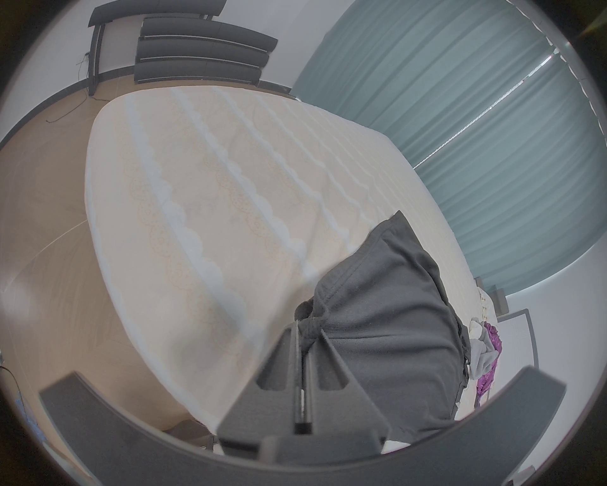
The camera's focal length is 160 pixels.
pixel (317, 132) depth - 326 millimeters.
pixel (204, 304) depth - 102 millimeters.
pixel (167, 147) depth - 128 millimeters.
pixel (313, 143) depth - 286 millimeters.
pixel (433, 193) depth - 1199 millimeters.
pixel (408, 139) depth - 1140 millimeters.
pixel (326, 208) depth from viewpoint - 216 millimeters.
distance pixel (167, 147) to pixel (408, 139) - 1680 millimeters.
